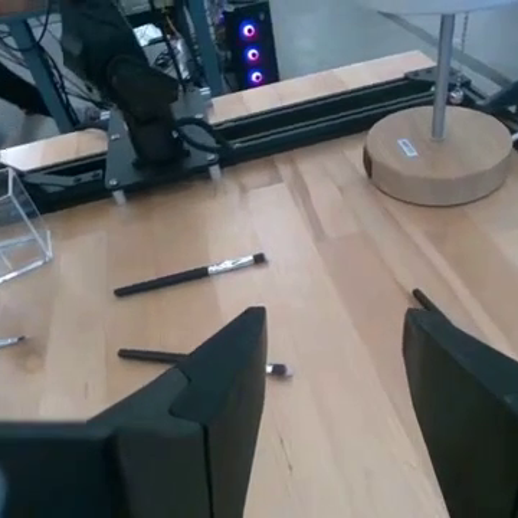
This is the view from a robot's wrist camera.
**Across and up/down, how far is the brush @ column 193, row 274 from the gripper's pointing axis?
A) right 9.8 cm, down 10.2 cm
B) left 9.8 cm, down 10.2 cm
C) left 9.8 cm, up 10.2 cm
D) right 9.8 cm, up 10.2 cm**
B

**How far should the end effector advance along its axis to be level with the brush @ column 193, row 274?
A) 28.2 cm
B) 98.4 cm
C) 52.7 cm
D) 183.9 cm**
A

